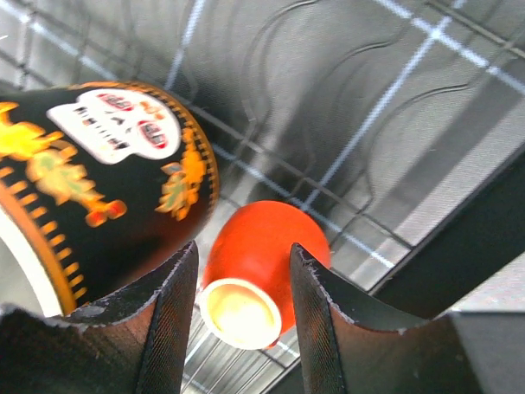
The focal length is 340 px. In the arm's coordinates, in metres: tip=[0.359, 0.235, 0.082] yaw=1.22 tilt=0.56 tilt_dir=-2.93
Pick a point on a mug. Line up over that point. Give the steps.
Mug: pixel (95, 181)
Spot straight below the gripper: (250, 238)
Error right in the image ~ -0.037 m
Error up in the image ~ 0.040 m
Image right, in the arm's axes = (cos(yaw), sin(yaw)) = (cos(1.22), sin(1.22)) = (0.344, 0.939)
Image up, in the arm's axes = (-sin(yaw), cos(yaw)) = (-0.939, 0.344)
Move = error right * image right + error up * image up = -0.037 * (0.344, 0.939) + 0.040 * (-0.939, 0.344) = (-0.050, -0.021) m
New position = tip + move = (0.359, 0.235) + (-0.050, -0.021) = (0.309, 0.214) m
Length of the move = sqrt((-0.050)**2 + (-0.021)**2) = 0.054 m
Lined up before moving (within 0.02 m)? 0.054 >= 0.02, so no
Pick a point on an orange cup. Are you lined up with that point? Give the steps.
Orange cup: pixel (245, 300)
Spot straight below the gripper: (250, 238)
Error right in the image ~ 0.004 m
Error up in the image ~ -0.021 m
Image right, in the arm's axes = (cos(yaw), sin(yaw)) = (cos(1.22), sin(1.22)) = (0.344, 0.939)
Image up, in the arm's axes = (-sin(yaw), cos(yaw)) = (-0.939, 0.344)
Move = error right * image right + error up * image up = 0.004 * (0.344, 0.939) + (-0.021) * (-0.939, 0.344) = (0.021, -0.003) m
New position = tip + move = (0.359, 0.235) + (0.021, -0.003) = (0.380, 0.232) m
Length of the move = sqrt(0.021**2 + (-0.003)**2) = 0.021 m
Lined up (within 0.02 m)? 0.021 >= 0.02, so no
